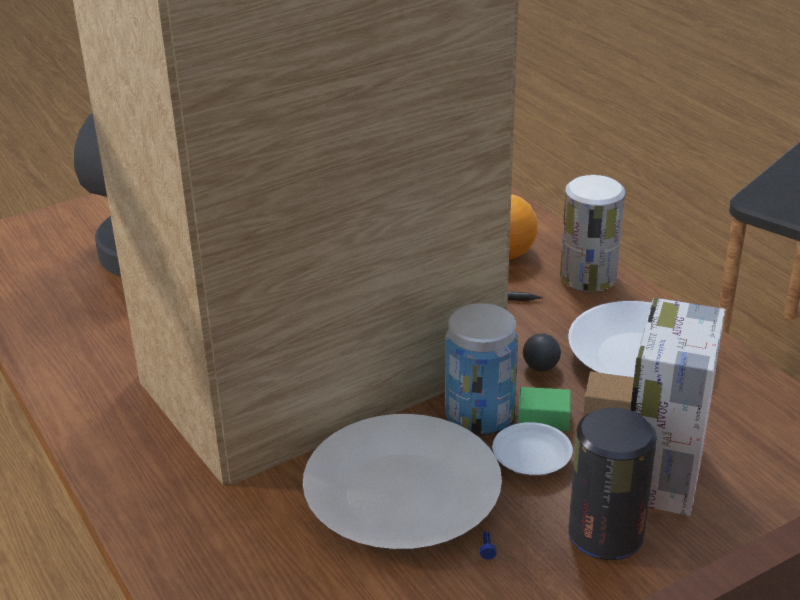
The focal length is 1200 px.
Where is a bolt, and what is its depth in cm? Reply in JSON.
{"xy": [487, 548], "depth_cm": 103.5}
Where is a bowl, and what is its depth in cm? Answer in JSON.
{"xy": [532, 448], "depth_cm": 115.7}
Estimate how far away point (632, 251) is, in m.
2.995
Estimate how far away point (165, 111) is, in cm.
92.9
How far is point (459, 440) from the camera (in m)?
1.149
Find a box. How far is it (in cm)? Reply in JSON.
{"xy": [677, 394], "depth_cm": 101.5}
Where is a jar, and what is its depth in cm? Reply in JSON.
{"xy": [481, 368], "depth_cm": 113.0}
